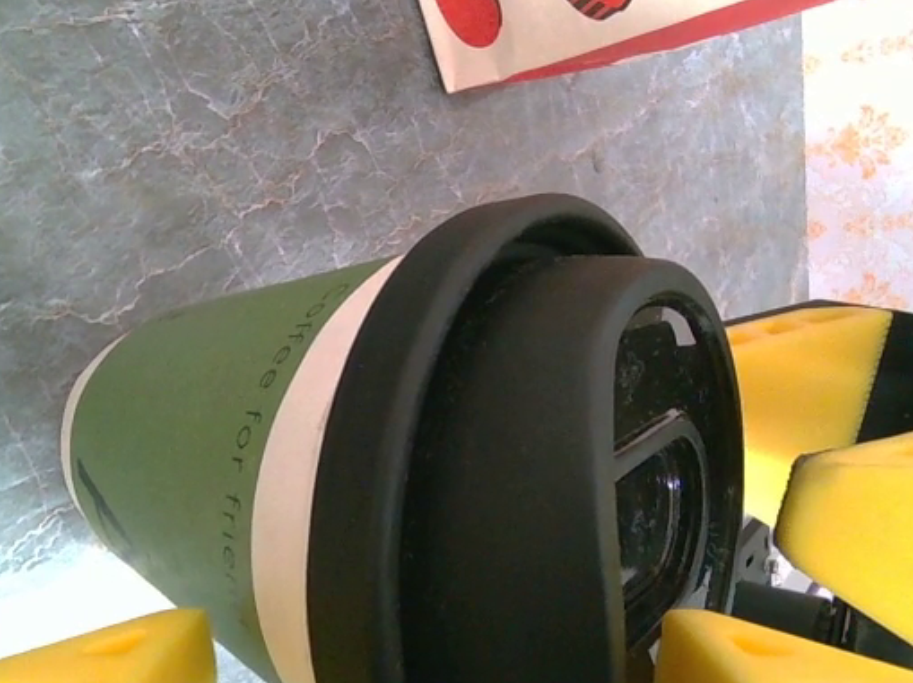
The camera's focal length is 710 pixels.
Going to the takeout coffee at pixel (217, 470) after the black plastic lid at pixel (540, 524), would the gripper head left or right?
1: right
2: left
2
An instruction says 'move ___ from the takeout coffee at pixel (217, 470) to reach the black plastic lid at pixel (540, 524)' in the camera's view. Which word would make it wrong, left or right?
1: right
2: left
2
